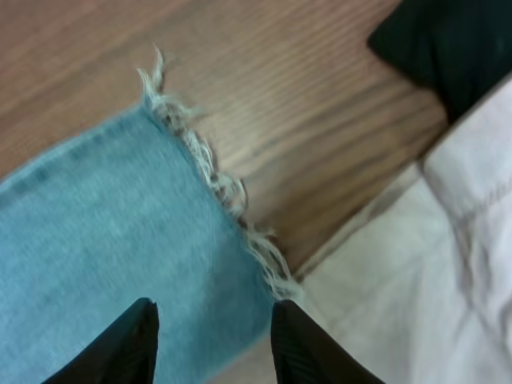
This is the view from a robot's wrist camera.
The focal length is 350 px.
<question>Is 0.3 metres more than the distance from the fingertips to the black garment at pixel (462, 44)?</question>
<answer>Yep</answer>
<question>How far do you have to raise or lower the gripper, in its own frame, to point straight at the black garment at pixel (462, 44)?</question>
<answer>Up 6.7 centimetres</answer>
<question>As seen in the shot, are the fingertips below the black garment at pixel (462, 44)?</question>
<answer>Yep</answer>
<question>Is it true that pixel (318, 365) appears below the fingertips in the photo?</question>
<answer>Yep</answer>
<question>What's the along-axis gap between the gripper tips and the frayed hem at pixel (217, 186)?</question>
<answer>9.5 centimetres</answer>
